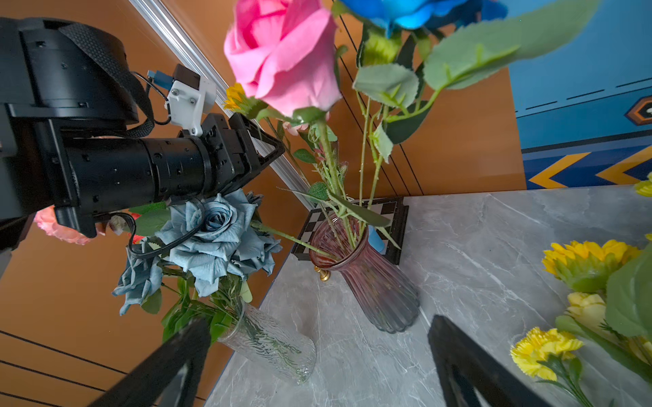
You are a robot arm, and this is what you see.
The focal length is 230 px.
Quick one: lateral offset from the jaws to the textured vase located at <385, 293>?
a. left: 10cm
b. right: 10cm
b
How far does the TCP still need to travel forward to reach the level of the textured vase located at <385, 293>?
a. 19cm
b. 9cm
a
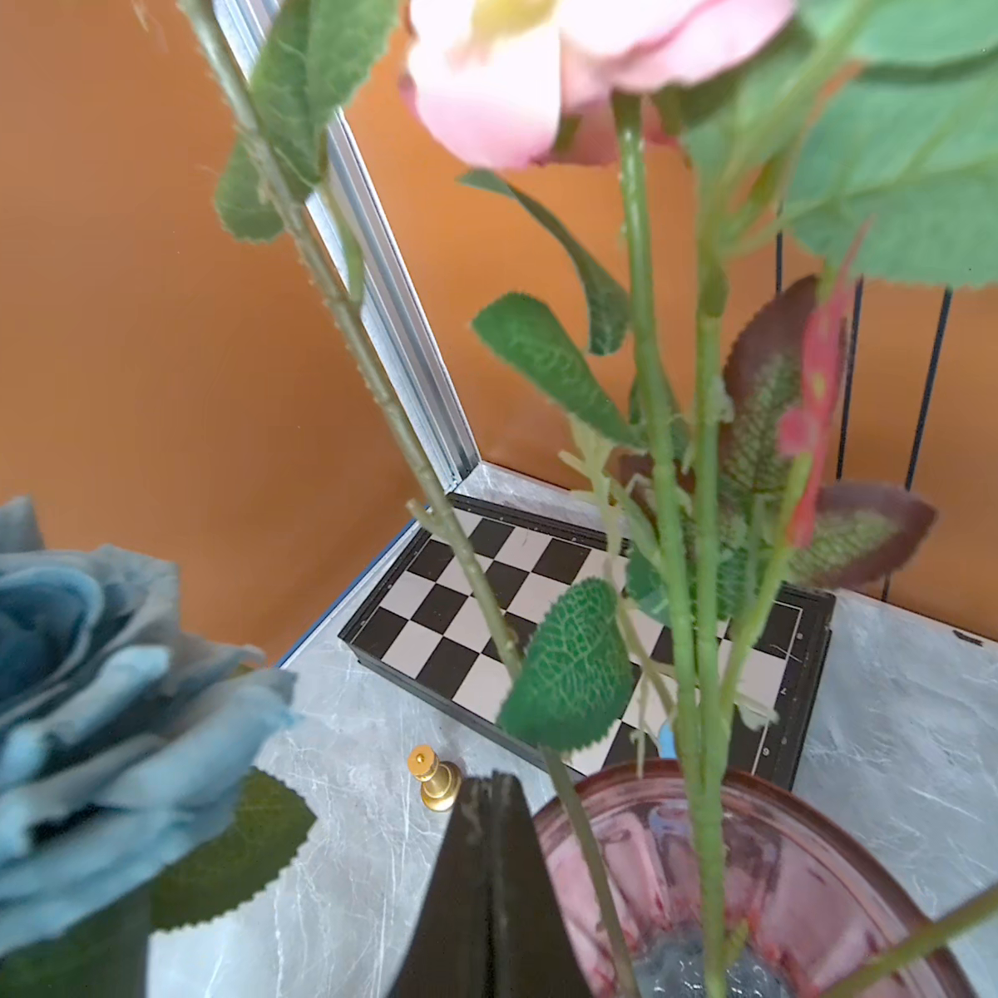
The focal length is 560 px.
Quick one: lateral offset from the jaws to the chessboard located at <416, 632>?
a. left: 6cm
b. right: 6cm
a
How far does the TCP still need to travel forward to reach the level of the chessboard?
a. 27cm
b. 58cm
c. 13cm
a
